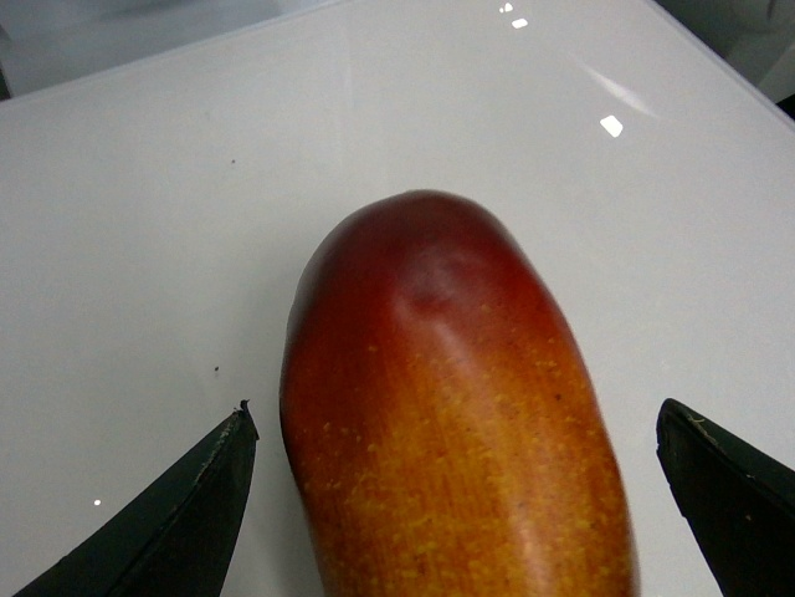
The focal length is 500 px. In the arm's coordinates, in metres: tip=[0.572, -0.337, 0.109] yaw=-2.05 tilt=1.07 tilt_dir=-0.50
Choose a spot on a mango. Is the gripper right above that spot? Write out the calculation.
Mango: pixel (447, 424)
Spot straight below the gripper: (452, 422)
Gap right in the picture ≈ -0.003 m
Gap up in the picture ≈ -0.007 m
Picture right, in the arm's axes = (cos(yaw), sin(yaw)) = (cos(-2.05), sin(-2.05)) = (-0.461, -0.887)
Picture up, in the arm's axes = (-sin(yaw), cos(yaw)) = (0.887, -0.461)
Move = gap right · picture right + gap up · picture up = -0.003 · (-0.461, -0.887) + (-0.007) · (0.887, -0.461) = (-0.005, 0.006) m
Target = tip + move = (0.572, -0.337) + (-0.005, 0.006) = (0.567, -0.331) m
Length of the move = √((-0.005)² + 0.006²) = 0.008 m
Lined up (within 0.02 m)? 0.008 < 0.02, so yes
